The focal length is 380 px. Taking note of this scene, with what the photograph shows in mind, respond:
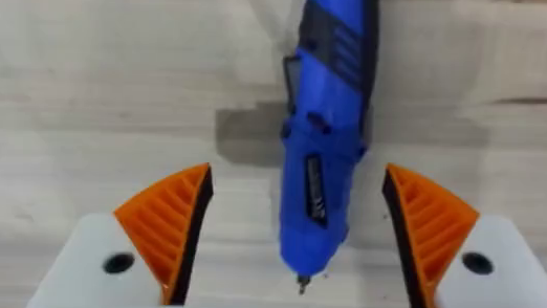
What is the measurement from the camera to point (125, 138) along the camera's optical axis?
28.7 cm

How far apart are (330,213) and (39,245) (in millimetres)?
258

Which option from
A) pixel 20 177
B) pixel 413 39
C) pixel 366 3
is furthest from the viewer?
pixel 20 177

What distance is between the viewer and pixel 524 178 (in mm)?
274

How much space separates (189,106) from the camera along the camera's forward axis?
274mm

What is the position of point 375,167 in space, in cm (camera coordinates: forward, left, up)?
(27.9, -7.5, -1.0)

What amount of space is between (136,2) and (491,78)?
0.237m

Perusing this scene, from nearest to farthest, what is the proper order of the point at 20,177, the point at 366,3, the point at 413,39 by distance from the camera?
the point at 366,3 → the point at 413,39 → the point at 20,177

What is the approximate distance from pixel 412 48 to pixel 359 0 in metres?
0.065

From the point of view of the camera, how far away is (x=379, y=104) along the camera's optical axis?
0.263m

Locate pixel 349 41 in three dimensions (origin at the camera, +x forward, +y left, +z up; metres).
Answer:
(0.207, -0.041, 0.061)

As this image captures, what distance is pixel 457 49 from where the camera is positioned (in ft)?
0.806

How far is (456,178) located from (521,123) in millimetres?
57

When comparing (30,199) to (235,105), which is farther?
(30,199)

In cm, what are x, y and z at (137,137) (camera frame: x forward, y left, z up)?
(28.6, 9.9, 1.2)

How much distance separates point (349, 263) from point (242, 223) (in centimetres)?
9.4

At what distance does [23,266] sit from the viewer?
1.115 ft

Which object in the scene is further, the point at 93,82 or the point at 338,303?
the point at 338,303

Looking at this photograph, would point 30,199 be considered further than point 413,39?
Yes

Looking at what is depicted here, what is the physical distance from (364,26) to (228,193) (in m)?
0.158

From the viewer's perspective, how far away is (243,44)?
25.5 cm

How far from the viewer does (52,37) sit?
0.866ft

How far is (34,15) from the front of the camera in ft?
0.852
